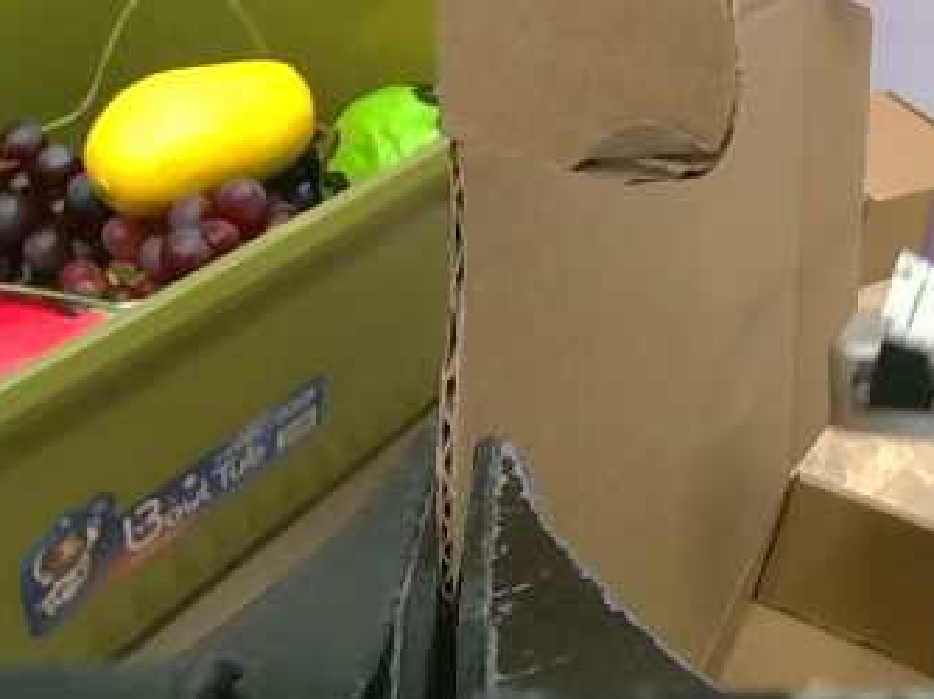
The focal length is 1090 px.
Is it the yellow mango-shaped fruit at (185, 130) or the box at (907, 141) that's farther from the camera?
The box is further.

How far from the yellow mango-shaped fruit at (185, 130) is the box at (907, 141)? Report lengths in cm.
41.1 cm or so.

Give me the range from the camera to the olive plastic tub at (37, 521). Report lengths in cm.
Estimated at 29.0 cm.

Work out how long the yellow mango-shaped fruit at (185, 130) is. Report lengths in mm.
It measures roughly 106 mm.

